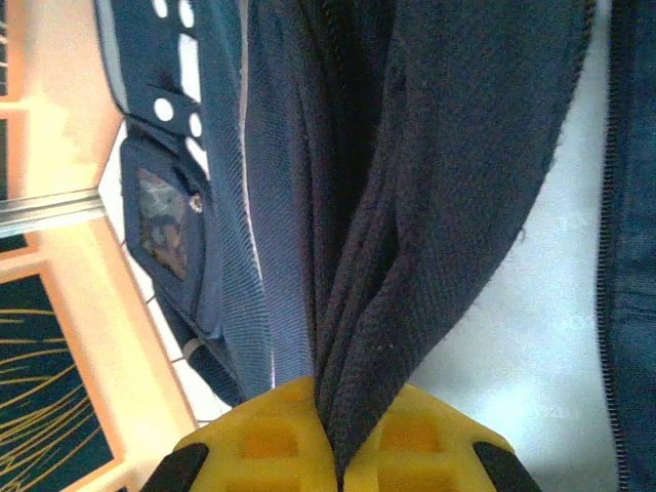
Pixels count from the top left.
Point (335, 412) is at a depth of 2.8 in.
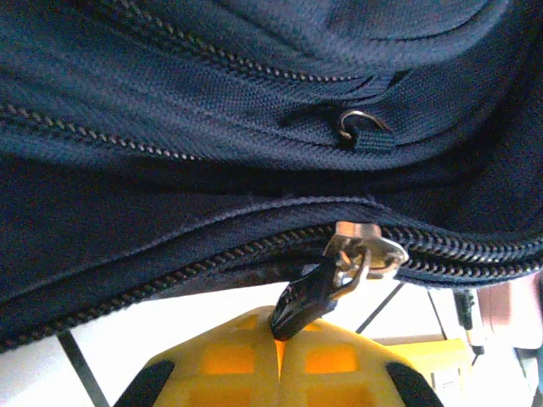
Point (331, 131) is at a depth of 3.8 in.
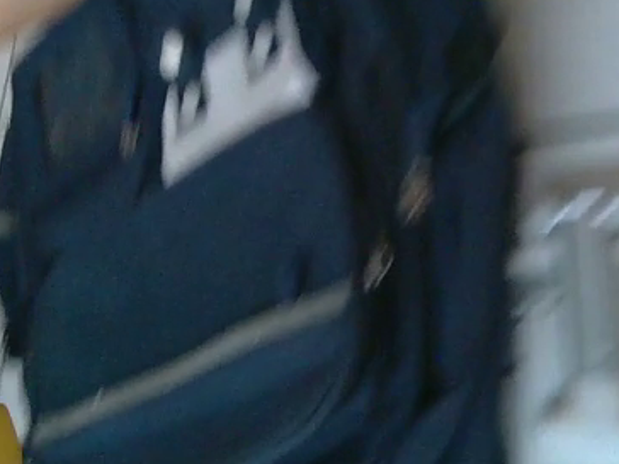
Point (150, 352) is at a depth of 13.5 in.
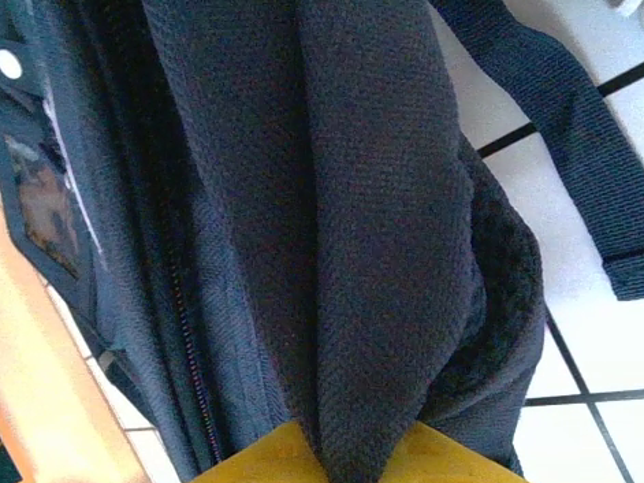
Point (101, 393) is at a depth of 28.6 in.
